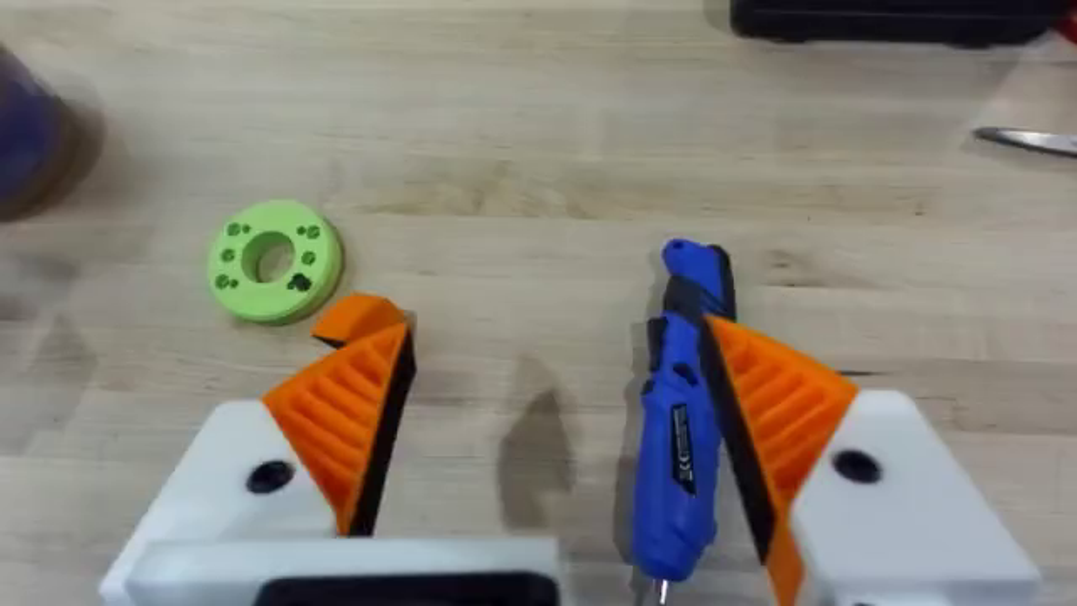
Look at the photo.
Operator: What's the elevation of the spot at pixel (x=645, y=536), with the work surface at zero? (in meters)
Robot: 0.040
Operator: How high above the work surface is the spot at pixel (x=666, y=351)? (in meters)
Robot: 0.034
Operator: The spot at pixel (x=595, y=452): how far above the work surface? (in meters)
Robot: 0.000
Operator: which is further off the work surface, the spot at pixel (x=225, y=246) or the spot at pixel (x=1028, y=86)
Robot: spot at pixel (x=225, y=246)
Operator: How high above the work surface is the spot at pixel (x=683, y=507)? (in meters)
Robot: 0.045
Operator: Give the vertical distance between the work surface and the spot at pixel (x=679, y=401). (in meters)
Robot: 0.042
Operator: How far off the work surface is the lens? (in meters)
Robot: 0.408
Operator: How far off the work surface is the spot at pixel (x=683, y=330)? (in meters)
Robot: 0.036
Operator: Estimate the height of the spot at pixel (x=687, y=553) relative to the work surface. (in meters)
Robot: 0.040
